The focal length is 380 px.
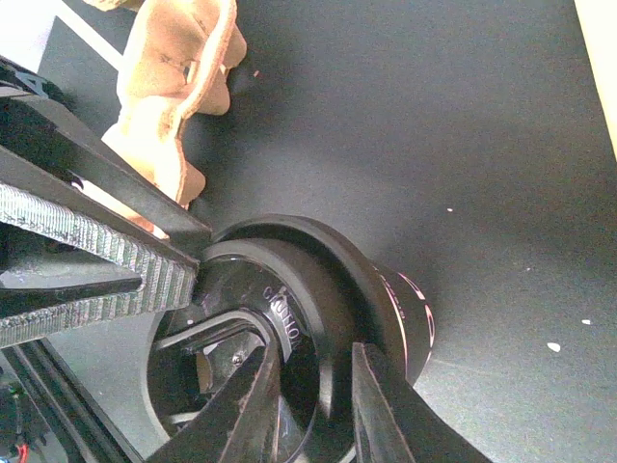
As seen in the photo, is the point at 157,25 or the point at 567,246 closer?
the point at 567,246

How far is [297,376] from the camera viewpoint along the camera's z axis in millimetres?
96

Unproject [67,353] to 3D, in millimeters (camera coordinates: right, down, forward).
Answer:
(-232, 118, 364)

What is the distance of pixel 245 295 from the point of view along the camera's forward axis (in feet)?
0.355

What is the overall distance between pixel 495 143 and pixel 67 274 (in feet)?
0.666

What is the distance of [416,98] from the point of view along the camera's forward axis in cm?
21.7

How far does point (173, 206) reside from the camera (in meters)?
0.135

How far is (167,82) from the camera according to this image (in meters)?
0.303

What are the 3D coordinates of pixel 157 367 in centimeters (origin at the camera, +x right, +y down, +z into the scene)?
(-4.7, 4.3, 12.1)

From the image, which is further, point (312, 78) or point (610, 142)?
point (312, 78)

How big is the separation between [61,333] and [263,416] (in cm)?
38.5

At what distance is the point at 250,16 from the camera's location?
294 millimetres

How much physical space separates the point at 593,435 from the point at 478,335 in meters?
0.058

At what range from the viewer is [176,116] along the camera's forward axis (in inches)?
9.94

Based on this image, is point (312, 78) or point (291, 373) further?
point (312, 78)

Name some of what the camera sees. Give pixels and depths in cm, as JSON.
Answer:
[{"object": "takeout coffee", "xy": [337, 298], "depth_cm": 9.7}, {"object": "pulp carrier", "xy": [183, 67], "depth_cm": 30.8}]

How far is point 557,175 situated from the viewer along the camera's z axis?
6.97 inches

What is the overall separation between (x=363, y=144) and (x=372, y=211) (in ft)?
0.140
